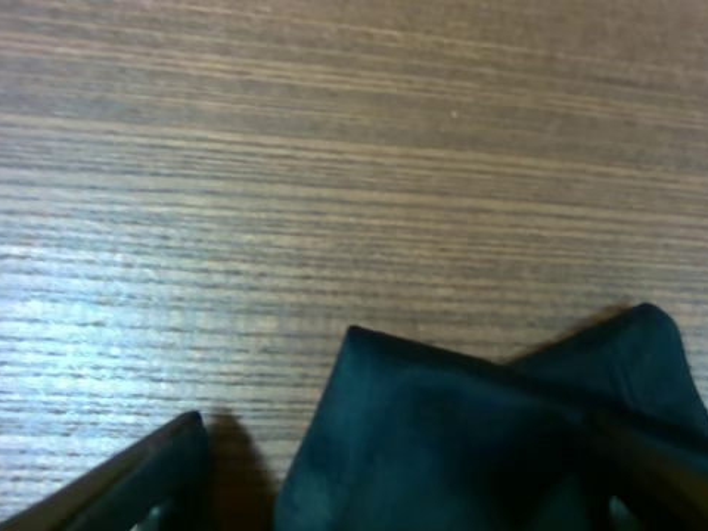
Operator: Give me the range from the camera to the spot at (484, 471). Give it in inches. Just the number.
Robot: 4.1
Operator: If you stretched a string from the spot at (484, 471) straight to the spot at (337, 99), how long would it be in inches? Just the number.
Robot: 4.0
Operator: What is the distance between the camera and the spot at (601, 269) in inches? Just the number.
Robot: 4.8
